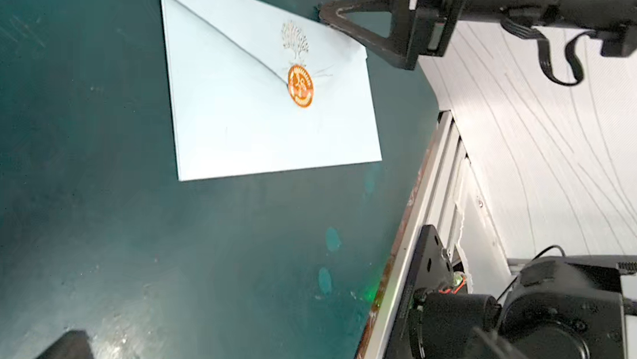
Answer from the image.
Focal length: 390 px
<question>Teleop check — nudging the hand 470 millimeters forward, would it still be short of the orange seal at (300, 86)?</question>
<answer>No</answer>
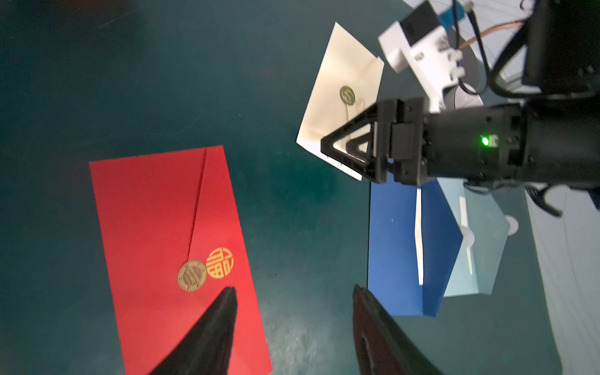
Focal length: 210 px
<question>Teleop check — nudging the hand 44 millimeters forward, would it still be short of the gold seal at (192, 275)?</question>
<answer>Yes</answer>
